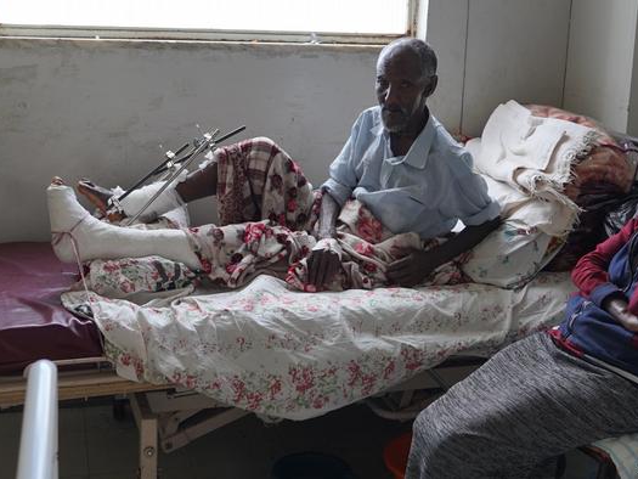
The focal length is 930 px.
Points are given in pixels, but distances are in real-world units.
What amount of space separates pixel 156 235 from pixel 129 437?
2.73ft

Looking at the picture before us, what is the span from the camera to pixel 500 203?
2838 mm

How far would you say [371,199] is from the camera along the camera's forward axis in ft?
9.26

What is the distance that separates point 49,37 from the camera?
3114 mm

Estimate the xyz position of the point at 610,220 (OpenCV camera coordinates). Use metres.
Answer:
(0.85, -0.05, 2.67)

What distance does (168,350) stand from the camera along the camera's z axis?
2.28 metres

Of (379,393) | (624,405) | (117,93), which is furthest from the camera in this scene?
(117,93)

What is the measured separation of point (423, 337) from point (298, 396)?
0.38m

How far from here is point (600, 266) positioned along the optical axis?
94.0 inches

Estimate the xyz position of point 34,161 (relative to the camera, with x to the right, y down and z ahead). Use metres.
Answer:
(-0.93, -0.26, 3.10)

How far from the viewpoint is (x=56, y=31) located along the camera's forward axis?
10.2 feet

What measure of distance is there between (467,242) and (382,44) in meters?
1.01

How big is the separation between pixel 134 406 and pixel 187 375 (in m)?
0.24

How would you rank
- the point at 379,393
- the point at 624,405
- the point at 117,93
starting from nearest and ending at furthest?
the point at 624,405 < the point at 379,393 < the point at 117,93

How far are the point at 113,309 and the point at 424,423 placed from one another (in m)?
0.82

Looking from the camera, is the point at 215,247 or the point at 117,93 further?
the point at 117,93

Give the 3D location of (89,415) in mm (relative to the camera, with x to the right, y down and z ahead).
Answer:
(-778, 595, 3201)

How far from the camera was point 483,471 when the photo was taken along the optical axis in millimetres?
2118

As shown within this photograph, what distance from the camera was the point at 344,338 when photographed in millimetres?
2388

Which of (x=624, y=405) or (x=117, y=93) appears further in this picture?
(x=117, y=93)

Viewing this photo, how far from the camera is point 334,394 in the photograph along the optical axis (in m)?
2.37

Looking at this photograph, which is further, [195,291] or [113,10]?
[113,10]

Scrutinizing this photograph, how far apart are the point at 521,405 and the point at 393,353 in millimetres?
421
